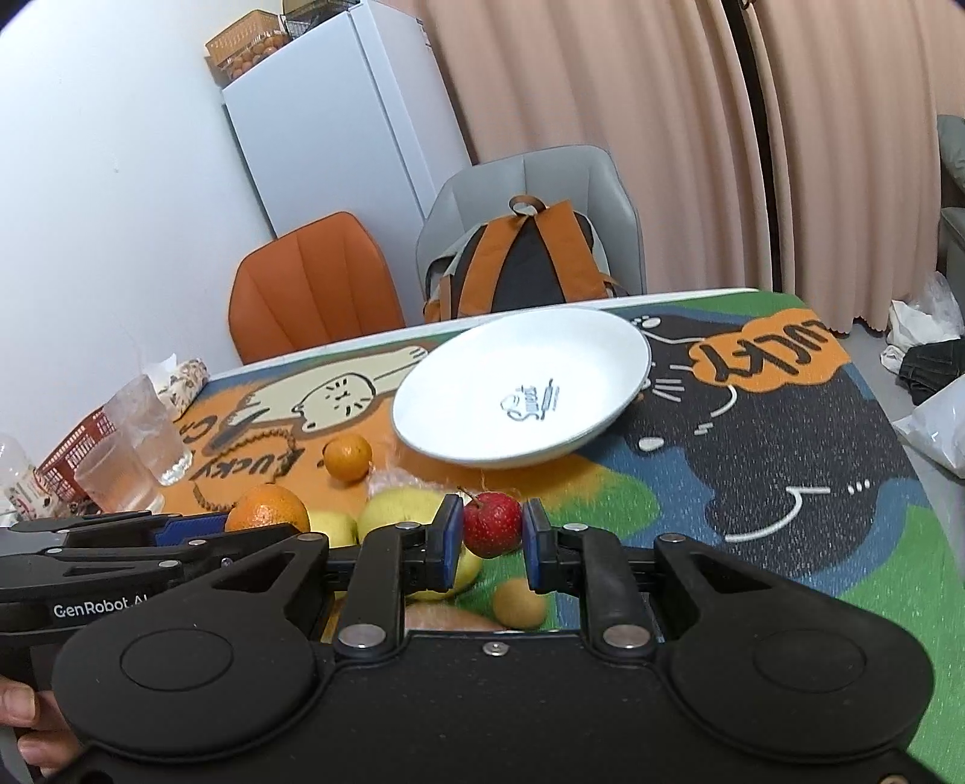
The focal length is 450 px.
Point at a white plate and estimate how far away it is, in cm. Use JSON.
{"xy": [522, 395], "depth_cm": 38.4}
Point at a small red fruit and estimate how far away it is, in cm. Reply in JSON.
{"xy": [491, 523], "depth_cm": 12.4}
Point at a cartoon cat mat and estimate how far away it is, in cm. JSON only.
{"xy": [783, 459], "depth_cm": 24.7}
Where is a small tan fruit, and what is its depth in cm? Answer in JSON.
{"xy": [518, 601], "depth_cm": 20.9}
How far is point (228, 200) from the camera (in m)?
1.06
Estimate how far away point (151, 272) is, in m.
0.83
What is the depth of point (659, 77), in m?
1.10
